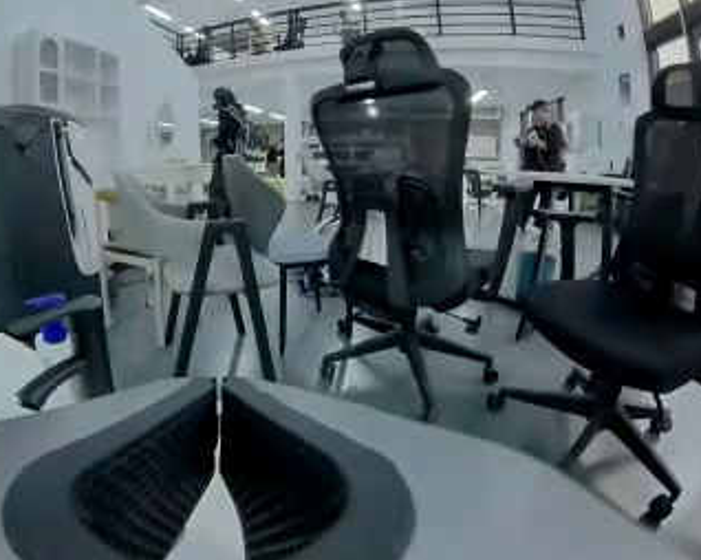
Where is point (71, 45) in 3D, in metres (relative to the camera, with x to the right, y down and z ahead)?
(-2.083, -1.875, 1.579)

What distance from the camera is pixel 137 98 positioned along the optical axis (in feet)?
8.93

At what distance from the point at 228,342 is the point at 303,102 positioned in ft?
17.07

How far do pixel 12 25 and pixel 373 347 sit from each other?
3.22m

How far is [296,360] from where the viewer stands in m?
1.37

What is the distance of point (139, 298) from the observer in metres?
1.60

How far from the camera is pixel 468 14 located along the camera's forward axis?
444.2 centimetres

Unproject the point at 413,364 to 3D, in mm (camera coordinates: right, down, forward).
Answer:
(225, 296, 1244)

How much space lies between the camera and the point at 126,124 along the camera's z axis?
8.525 ft

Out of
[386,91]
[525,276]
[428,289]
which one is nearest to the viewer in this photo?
[386,91]

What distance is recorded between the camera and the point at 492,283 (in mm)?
1155

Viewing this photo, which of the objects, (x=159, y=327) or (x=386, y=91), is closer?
(x=386, y=91)

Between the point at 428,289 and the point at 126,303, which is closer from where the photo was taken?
the point at 428,289

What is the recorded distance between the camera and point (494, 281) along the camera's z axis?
1.15 m

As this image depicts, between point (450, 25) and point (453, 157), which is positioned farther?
point (450, 25)

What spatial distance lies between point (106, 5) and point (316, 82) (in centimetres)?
372.3

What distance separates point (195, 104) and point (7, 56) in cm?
299.9

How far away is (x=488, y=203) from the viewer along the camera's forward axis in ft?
16.93

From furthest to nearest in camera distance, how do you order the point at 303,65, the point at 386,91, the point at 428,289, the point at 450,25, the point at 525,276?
the point at 303,65 > the point at 450,25 > the point at 525,276 > the point at 428,289 > the point at 386,91

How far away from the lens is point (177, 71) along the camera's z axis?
135.64 inches

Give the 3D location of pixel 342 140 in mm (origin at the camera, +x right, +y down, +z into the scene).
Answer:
(-6, -428, 1000)

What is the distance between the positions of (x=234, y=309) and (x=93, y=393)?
1.17 m

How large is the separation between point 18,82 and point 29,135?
1.60 m
